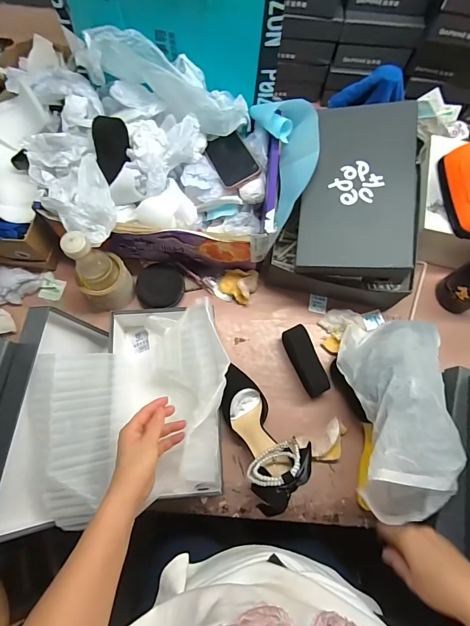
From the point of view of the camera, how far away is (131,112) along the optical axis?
2.009 ft

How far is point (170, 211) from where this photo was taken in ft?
2.009

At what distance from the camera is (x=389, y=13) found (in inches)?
26.73

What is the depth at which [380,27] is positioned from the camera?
27.61 inches

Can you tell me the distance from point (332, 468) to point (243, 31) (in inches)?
28.61

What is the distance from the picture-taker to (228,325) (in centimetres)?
67.7

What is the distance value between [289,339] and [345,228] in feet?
0.714

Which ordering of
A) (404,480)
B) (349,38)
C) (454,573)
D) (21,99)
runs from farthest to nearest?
(349,38) → (21,99) → (404,480) → (454,573)

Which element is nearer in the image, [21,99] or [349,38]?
[21,99]

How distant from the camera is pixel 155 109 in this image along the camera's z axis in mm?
614

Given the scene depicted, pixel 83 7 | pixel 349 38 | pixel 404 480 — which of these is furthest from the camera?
pixel 349 38

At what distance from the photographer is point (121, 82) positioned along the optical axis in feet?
1.988

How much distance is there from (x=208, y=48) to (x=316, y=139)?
230 millimetres

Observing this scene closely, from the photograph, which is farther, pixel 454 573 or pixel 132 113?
pixel 132 113

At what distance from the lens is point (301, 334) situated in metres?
0.623

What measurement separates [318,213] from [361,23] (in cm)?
44.2

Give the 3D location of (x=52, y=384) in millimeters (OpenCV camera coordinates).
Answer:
(-252, 99, 476)

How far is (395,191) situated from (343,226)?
0.307 ft

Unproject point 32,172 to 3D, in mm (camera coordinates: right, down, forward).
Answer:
(-339, -236, 582)

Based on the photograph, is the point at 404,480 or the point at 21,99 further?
the point at 21,99

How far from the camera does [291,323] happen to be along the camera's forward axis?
2.246ft

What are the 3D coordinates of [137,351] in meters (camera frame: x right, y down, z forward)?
(-0.184, 0.074, 0.654)
